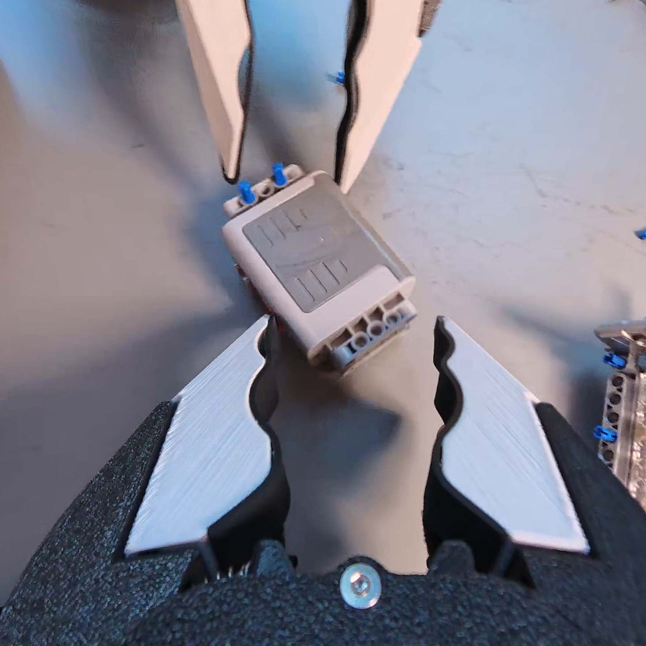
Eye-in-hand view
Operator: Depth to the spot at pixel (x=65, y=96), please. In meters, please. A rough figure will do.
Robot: Approx. 0.22 meters.
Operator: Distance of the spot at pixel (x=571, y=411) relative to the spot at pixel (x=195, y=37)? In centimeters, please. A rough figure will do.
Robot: Approx. 21 centimeters.
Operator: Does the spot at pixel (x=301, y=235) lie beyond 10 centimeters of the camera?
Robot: Yes.
